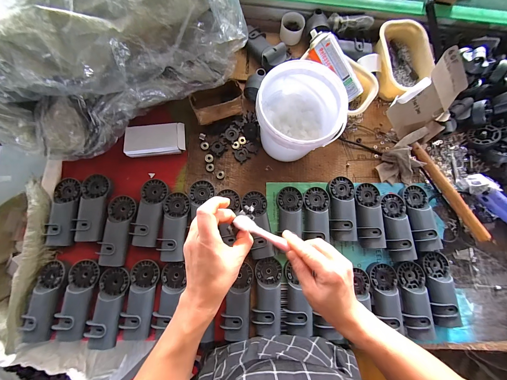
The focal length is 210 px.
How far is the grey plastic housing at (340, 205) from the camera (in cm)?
54.4
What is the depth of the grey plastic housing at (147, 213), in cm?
52.8
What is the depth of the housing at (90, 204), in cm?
52.7
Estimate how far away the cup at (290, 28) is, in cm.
61.7
